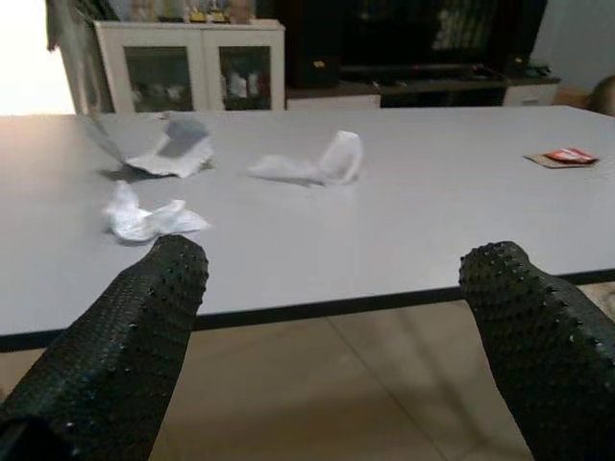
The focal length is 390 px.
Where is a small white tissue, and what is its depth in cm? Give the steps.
Position in the image: (131, 223)
Edge pixels: (107, 205), (187, 232)
Apparent size = √((187 − 107)² + (232 − 205)²) = 84 px
Actual size ≈ 7.8 cm
Depth = focal length × actual size / apparent size = 390 × 7.8 / 84 = 36.2 cm
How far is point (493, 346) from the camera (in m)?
0.086
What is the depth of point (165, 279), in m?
0.073
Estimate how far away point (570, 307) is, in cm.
6.9
